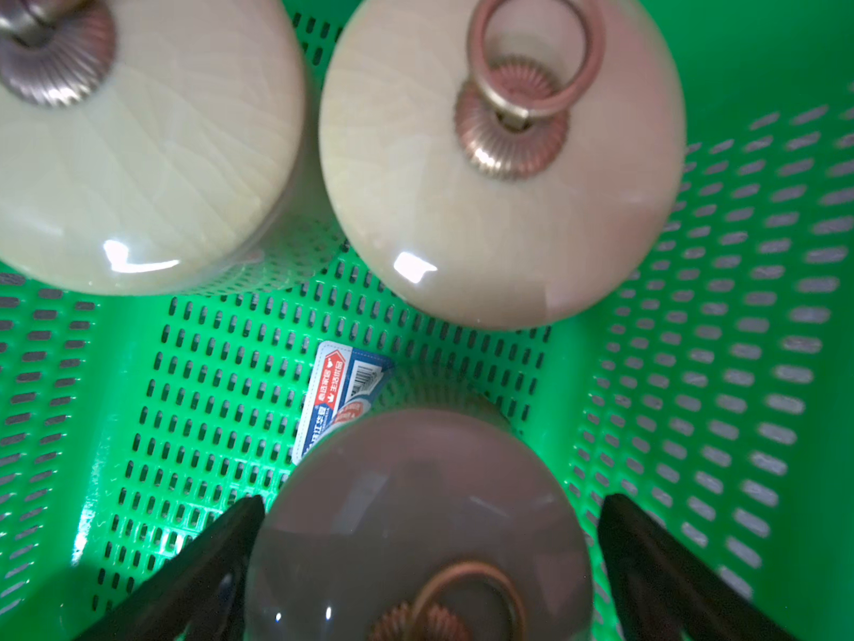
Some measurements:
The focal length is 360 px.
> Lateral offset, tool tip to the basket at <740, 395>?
86 millimetres to the right, roughly.
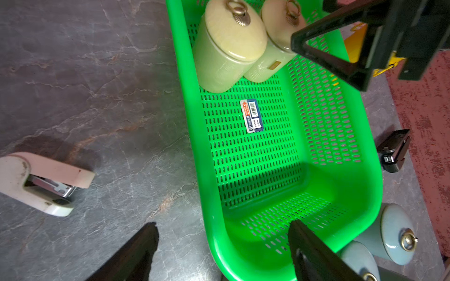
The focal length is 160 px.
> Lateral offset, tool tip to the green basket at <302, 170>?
150 millimetres to the right, roughly.
